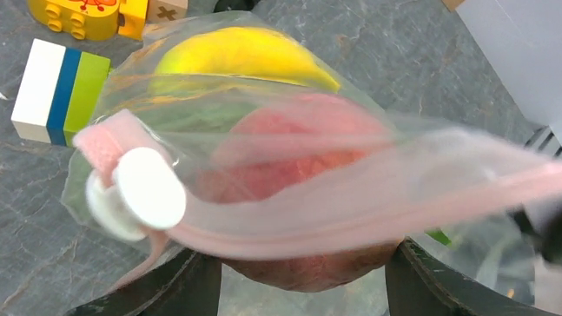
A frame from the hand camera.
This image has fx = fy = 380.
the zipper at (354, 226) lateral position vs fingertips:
0.5 inches to the right
